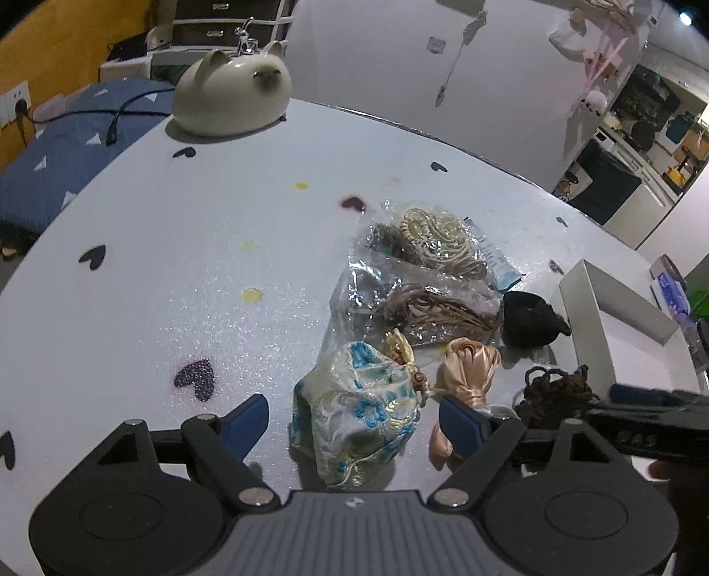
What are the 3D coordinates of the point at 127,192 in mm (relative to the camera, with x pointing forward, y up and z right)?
(271, 135, -238)

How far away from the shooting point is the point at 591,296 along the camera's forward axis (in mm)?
299

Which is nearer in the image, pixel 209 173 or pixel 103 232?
pixel 103 232

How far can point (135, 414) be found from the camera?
17.5 centimetres

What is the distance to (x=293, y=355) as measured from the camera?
9.03 inches

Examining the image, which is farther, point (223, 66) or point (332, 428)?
point (223, 66)

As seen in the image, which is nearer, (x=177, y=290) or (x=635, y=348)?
(x=177, y=290)

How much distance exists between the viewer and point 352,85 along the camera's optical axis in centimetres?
92.7

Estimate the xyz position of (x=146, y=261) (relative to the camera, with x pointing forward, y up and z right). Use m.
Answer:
(0.236, 0.050, -0.174)

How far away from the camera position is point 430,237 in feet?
0.968

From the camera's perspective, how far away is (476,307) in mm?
267

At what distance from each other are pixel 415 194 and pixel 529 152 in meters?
0.973

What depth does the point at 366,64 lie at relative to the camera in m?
0.858

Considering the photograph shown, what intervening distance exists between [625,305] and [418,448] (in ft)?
1.355

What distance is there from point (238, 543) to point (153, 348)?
0.199 meters

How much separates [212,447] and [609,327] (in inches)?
18.99

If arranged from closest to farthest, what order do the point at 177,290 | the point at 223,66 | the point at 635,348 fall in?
the point at 177,290 < the point at 223,66 < the point at 635,348

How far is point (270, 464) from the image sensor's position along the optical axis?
0.185 metres

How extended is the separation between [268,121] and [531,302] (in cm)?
40.0

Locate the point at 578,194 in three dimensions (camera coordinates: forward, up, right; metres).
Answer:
(1.105, 0.546, 0.972)

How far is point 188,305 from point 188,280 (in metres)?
0.025

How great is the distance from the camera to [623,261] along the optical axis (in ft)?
1.690

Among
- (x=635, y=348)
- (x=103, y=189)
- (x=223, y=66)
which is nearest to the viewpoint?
(x=103, y=189)
